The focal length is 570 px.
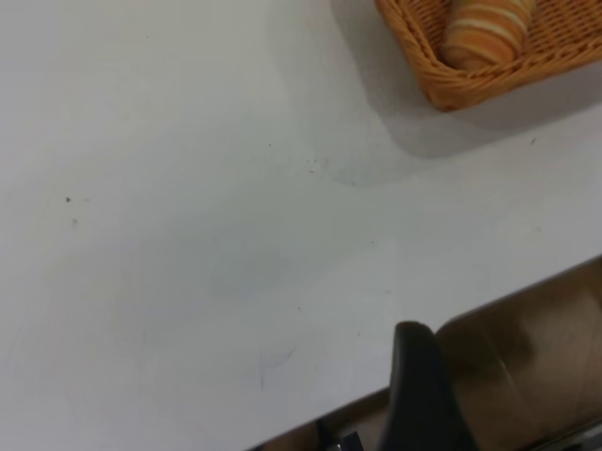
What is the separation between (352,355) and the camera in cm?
38.7

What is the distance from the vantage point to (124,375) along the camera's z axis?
1.260ft

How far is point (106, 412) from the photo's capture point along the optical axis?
0.374 meters

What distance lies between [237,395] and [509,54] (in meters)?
0.336

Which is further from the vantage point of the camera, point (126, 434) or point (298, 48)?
point (298, 48)

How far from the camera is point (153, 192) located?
441mm

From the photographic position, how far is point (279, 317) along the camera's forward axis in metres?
0.399

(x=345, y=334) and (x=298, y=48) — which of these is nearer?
(x=345, y=334)

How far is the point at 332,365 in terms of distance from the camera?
38.4 centimetres

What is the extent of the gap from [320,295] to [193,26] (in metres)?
0.270

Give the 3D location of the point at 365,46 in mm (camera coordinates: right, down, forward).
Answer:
(50, -161, 500)

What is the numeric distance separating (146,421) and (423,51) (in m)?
0.310

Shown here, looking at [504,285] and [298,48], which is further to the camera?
[298,48]

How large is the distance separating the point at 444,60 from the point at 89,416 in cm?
38.5

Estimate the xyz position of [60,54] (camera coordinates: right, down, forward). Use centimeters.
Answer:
(-20.9, -15.1, 49.3)

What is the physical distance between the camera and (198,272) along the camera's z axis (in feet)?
1.359

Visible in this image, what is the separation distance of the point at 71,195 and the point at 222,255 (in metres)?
0.127

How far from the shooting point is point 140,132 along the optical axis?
46.3 centimetres

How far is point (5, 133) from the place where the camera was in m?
0.459

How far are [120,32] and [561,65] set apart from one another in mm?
360

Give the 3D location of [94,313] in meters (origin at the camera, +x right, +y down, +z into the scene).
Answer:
(-0.148, 0.057, 0.402)
